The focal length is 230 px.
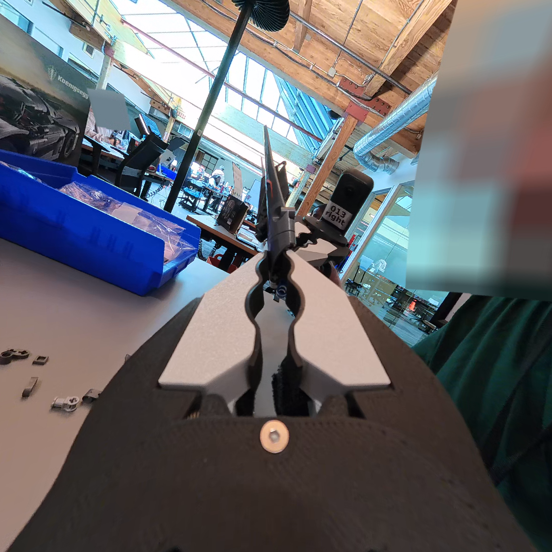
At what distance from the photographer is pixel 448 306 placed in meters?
0.61

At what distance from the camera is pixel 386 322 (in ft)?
13.81

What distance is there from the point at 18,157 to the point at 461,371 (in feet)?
2.35

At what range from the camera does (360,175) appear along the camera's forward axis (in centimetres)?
29.5

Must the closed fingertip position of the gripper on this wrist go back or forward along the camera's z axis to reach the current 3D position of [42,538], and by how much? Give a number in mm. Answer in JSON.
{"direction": "back", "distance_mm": 112}

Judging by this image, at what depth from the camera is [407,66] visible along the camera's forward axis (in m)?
3.03

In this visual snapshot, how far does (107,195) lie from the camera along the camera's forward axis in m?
0.49

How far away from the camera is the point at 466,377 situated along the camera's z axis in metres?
0.27

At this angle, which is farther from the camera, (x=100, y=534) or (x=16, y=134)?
(x=16, y=134)

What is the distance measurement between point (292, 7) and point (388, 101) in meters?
1.83

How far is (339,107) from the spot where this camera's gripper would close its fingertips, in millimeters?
4510

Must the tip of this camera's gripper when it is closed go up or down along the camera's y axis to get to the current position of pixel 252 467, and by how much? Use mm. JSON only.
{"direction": "down", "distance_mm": 53}

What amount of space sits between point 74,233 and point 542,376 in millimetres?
566

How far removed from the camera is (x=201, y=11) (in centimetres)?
334.2

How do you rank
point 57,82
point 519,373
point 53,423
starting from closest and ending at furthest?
point 53,423, point 519,373, point 57,82

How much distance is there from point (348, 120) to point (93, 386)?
452.6 cm

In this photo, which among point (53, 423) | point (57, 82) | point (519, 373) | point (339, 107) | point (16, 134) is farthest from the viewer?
point (339, 107)

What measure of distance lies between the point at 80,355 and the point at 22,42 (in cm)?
44.7

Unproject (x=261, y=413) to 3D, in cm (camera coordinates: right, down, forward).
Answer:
(-1.7, 16.2, 27.3)

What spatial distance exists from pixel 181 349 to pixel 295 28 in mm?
4806

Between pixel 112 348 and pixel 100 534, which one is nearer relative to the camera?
pixel 100 534

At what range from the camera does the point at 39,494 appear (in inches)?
5.38

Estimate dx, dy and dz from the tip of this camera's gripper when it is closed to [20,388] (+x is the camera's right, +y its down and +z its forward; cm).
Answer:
(-19.9, 10.3, 2.8)

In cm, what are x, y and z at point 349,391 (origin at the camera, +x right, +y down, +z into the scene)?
(2.0, 3.1, 6.2)

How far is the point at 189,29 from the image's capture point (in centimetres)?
464.4

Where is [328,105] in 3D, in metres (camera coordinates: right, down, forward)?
(0.842, -2.722, 3.694)

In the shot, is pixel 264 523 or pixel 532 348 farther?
pixel 532 348
